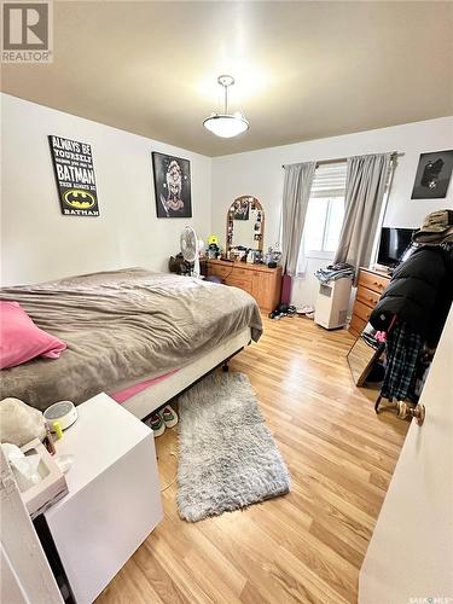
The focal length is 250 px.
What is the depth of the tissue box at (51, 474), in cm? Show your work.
Opposite edges: (34, 439), (34, 517)
Real span ≈ 23.3 cm
Span in pixels = 517 − 439 = 78 px
Distance from the camera = focal length × real span / span in pixels = 250 × 23.3 / 78 = 74.7 cm
